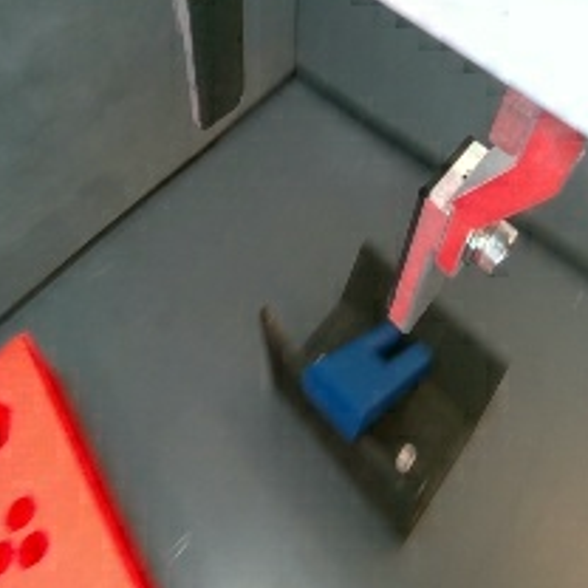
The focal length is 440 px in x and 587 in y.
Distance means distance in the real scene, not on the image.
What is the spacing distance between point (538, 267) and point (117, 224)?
37.9cm

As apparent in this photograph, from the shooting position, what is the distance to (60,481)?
0.857 ft

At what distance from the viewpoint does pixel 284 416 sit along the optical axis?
0.324 m

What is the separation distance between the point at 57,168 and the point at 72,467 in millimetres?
227

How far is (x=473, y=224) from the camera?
10.0 centimetres

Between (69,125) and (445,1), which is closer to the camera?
(445,1)

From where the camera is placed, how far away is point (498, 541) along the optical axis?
0.911ft

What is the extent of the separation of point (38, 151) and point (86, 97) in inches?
2.28

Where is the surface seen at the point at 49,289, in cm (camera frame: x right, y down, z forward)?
(-22.5, -0.3, 39.7)

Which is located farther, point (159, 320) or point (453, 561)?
point (159, 320)

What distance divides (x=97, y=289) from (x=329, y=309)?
0.209m

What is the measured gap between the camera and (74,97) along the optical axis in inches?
15.74

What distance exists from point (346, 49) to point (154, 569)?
40.5 centimetres

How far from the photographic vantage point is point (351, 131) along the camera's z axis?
462 millimetres

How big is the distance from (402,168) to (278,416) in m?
0.225

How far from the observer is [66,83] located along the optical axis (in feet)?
1.299

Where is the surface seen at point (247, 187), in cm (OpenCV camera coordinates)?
(-4.6, -7.9, 43.6)

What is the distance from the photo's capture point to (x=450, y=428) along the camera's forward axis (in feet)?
0.997

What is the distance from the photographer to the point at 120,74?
0.417m

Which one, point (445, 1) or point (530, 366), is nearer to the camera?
point (445, 1)

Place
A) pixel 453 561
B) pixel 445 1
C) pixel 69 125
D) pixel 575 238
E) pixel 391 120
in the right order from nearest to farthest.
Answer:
1. pixel 445 1
2. pixel 453 561
3. pixel 575 238
4. pixel 69 125
5. pixel 391 120

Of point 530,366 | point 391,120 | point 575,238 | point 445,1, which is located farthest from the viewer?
point 391,120

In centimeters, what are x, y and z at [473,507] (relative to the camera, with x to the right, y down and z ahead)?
(11.4, 10.2, 28.7)
